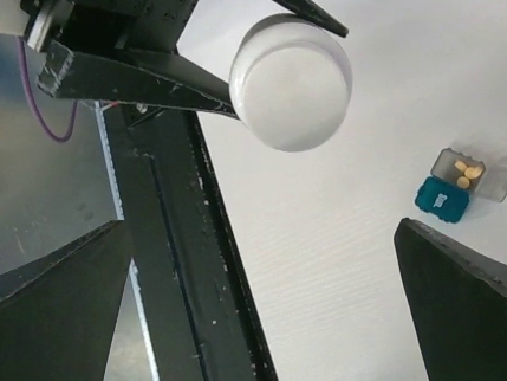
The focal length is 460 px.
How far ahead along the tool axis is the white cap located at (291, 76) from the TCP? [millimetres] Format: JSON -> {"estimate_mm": 48}
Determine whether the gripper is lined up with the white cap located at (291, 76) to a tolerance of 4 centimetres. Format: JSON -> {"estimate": true}
